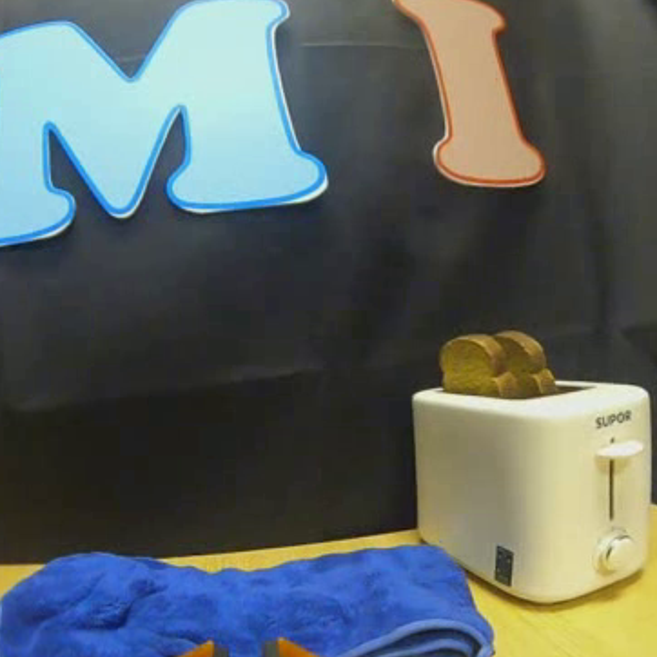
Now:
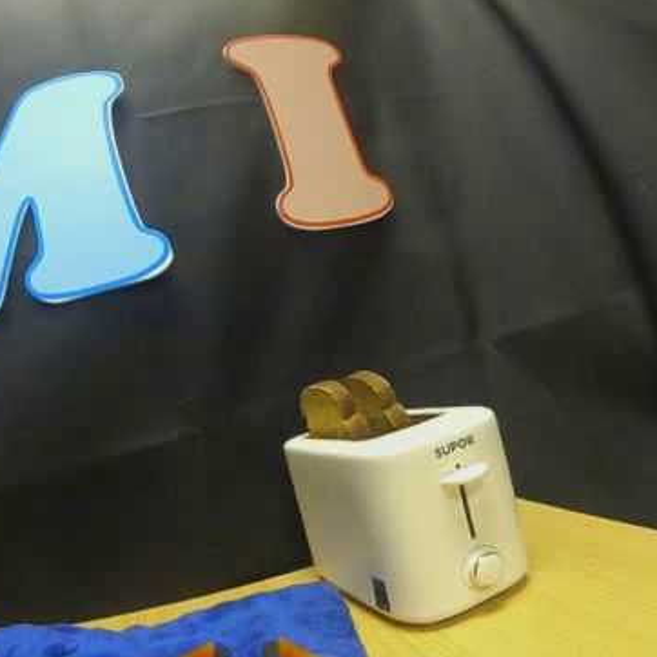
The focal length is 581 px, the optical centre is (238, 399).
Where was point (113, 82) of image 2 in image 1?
[278, 7]
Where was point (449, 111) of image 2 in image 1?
[606, 94]
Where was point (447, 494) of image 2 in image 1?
[598, 468]
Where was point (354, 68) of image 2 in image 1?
[516, 36]
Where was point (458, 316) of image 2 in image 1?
[592, 298]
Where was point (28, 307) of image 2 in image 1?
[165, 214]
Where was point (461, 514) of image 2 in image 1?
[605, 492]
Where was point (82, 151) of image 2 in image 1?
[241, 68]
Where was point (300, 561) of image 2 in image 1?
[405, 524]
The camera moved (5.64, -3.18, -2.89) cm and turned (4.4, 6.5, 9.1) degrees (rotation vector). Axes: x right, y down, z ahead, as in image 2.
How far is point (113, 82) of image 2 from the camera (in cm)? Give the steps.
In image 1: (278, 7)
Lens distortion: too large to triangulate
Estimated depth ≈ 59.5 cm
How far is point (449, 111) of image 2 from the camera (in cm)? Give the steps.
In image 1: (606, 94)
Lens distortion: too large to triangulate
Estimated depth ≈ 65.4 cm
